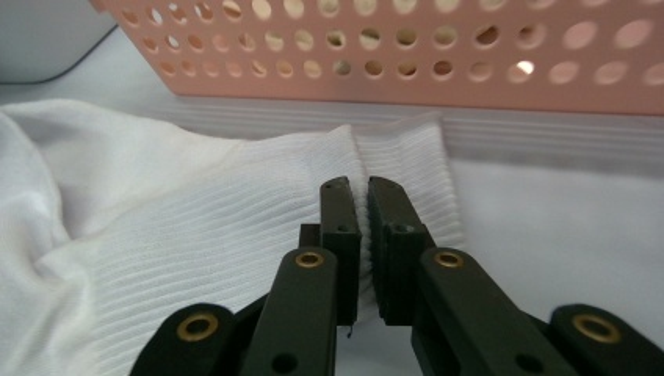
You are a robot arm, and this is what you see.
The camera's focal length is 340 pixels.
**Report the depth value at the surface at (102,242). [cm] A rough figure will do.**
approx. 12 cm

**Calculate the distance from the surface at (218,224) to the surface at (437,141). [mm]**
approx. 91 mm

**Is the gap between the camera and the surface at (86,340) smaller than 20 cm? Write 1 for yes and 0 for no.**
1

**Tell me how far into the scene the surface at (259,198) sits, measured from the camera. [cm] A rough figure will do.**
approx. 13 cm

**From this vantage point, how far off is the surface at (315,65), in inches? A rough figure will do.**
approx. 6 in

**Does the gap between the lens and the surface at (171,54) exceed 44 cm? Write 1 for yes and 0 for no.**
0

